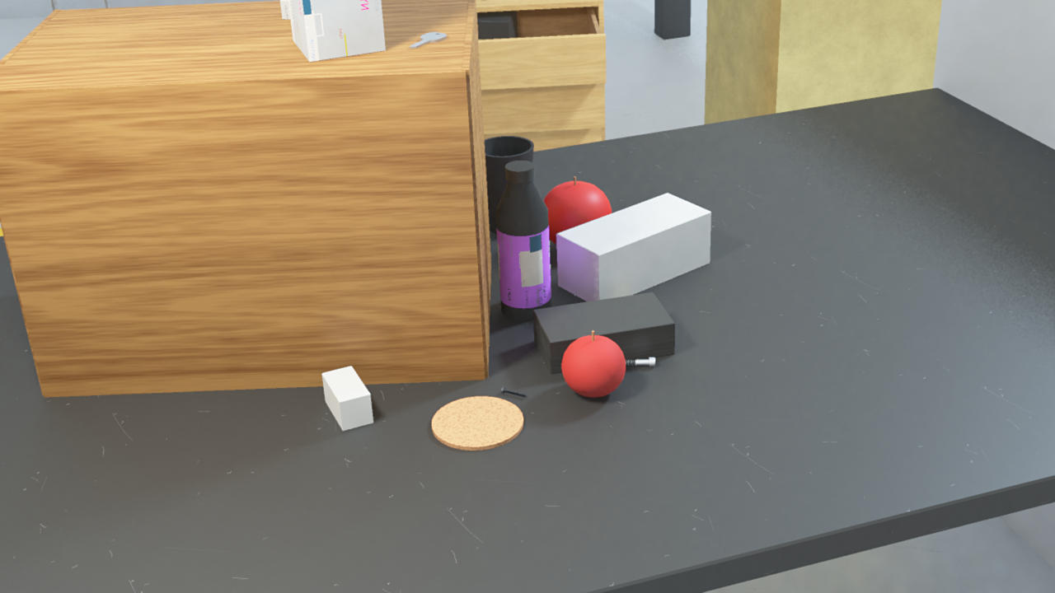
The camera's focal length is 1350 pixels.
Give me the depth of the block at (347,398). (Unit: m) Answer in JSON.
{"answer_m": 1.25}
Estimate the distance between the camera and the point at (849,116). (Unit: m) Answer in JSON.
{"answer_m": 1.93}
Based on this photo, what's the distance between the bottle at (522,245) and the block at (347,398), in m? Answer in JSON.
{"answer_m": 0.26}
